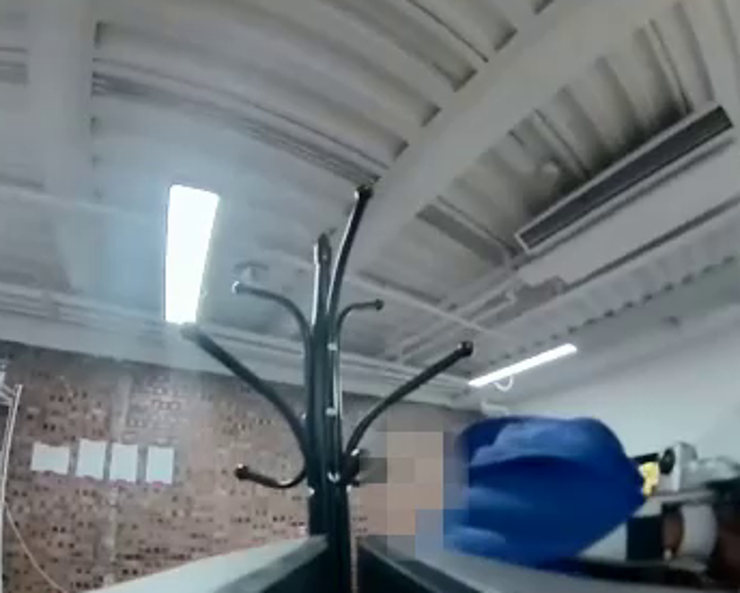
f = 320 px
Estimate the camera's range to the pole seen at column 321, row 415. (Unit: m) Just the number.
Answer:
0.37
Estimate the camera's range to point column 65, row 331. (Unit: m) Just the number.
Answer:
1.84
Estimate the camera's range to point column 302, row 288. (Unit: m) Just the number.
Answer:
2.35
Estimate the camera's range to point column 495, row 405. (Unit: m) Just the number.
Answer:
3.97
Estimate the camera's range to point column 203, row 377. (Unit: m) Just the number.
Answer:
2.36
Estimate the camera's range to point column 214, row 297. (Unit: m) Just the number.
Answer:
2.47
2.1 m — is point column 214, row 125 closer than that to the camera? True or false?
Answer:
true
